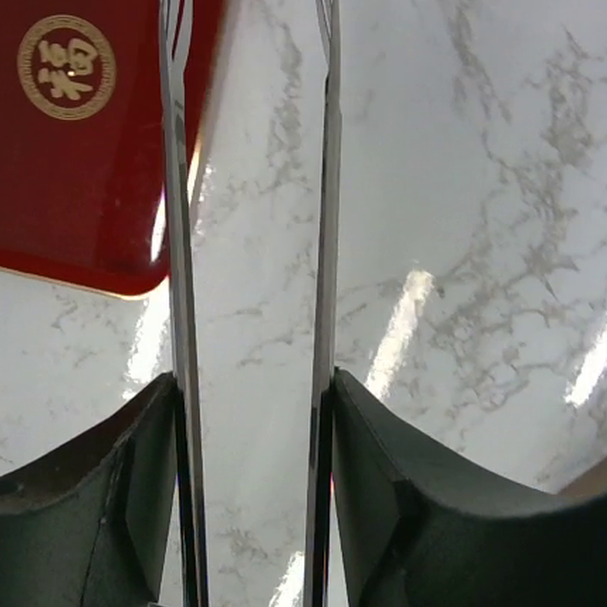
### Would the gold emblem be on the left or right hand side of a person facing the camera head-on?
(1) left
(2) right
2

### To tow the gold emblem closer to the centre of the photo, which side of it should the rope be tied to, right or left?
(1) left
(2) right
2

